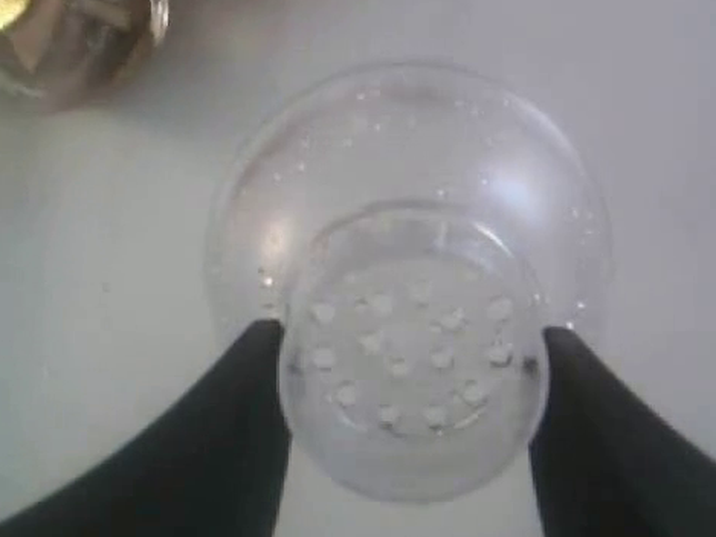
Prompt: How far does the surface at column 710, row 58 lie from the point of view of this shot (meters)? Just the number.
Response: 0.248

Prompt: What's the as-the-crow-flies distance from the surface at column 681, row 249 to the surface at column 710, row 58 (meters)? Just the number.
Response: 0.067

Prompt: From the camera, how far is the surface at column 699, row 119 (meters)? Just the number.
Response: 0.252

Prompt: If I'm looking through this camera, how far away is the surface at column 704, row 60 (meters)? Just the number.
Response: 0.249

